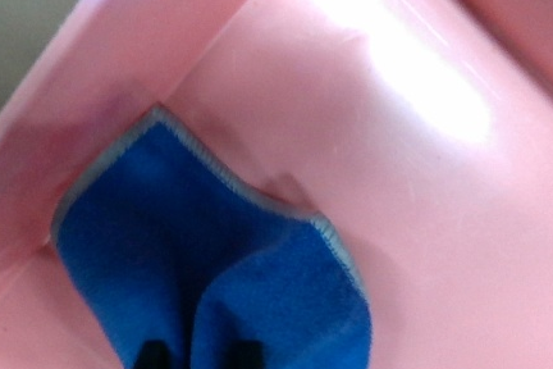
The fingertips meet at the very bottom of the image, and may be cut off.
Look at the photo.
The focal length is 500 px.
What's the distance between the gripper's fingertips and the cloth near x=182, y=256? ~1.6 inches
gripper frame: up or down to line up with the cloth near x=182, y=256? up
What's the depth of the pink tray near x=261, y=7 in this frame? ~7.3 inches
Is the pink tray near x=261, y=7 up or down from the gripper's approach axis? up
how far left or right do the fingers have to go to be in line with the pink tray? right: 0.8 inches
